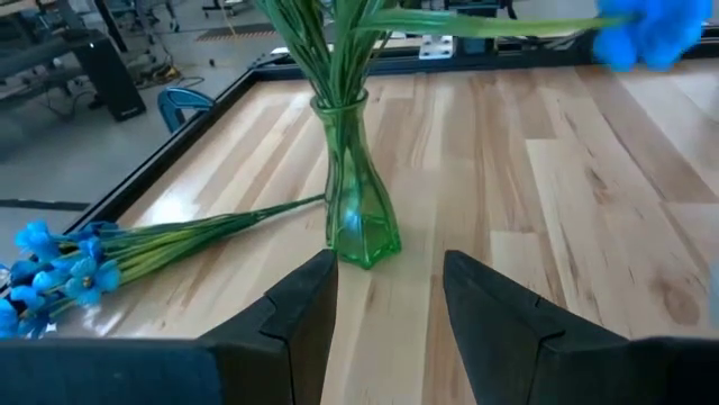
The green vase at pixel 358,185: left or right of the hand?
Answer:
left
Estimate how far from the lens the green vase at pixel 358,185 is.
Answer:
23.6 cm
